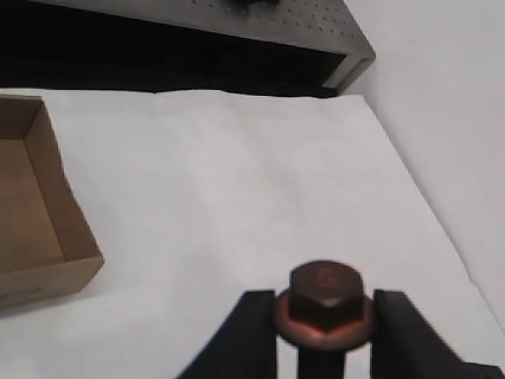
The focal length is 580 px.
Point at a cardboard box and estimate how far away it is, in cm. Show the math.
Location: (37, 251)
Edges: (20, 97), (20, 303)
Apparent size = 303 - 97 = 206 px
Real size ≈ 15.7 cm
Depth = focal length × real size / apparent size = 580 × 15.7 / 206 = 44.2 cm
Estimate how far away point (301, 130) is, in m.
0.74
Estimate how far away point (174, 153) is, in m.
0.57
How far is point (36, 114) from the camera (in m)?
0.46
